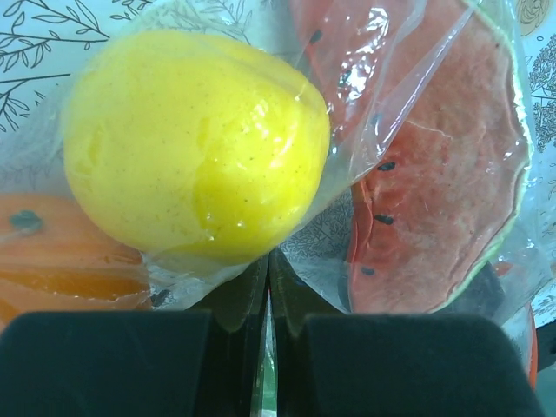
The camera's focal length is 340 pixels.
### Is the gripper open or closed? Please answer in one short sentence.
The gripper is closed.

### What's the depth of the yellow ball at pixel (195, 143) in this frame?
9.0 cm

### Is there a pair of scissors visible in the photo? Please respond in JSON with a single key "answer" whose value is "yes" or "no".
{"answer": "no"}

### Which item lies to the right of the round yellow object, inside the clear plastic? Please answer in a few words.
The watermelon slice.

### Distance, the spot at pixel (279, 311) to the yellow ball at pixel (195, 143)?
4.8 cm

